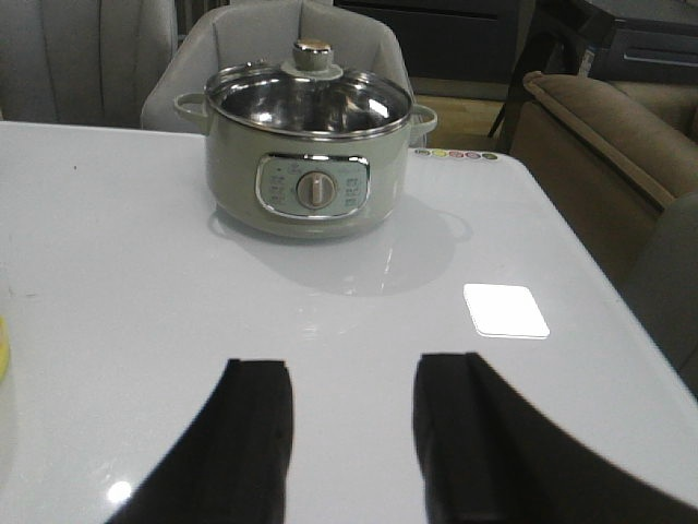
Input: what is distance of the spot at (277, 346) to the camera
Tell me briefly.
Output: I'd estimate 48.9 cm.
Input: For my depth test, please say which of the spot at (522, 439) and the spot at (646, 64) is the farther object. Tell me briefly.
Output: the spot at (646, 64)
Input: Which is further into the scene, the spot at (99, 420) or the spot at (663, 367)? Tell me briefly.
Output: the spot at (663, 367)
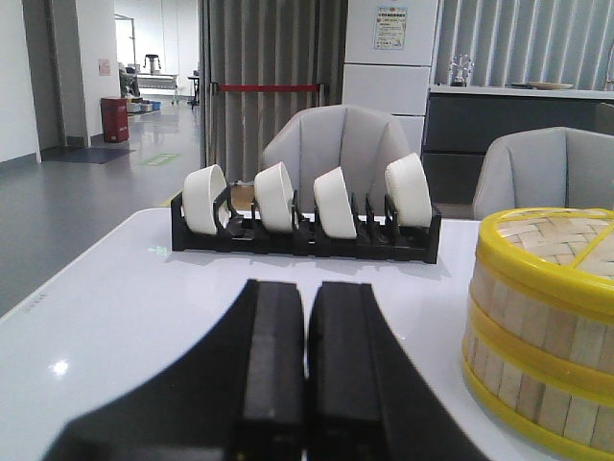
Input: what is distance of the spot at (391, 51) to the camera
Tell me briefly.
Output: I'd estimate 312.3 cm.
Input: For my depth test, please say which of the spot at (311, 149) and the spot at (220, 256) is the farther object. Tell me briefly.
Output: the spot at (311, 149)
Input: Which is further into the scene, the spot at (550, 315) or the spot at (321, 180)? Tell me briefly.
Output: the spot at (321, 180)
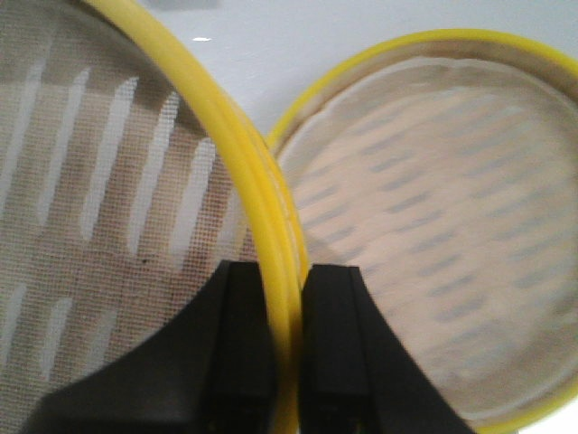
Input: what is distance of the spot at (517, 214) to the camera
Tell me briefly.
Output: I'd estimate 26.0 cm.
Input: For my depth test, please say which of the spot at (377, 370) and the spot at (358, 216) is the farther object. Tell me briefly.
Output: the spot at (358, 216)
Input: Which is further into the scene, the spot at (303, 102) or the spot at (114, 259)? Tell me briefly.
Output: the spot at (303, 102)
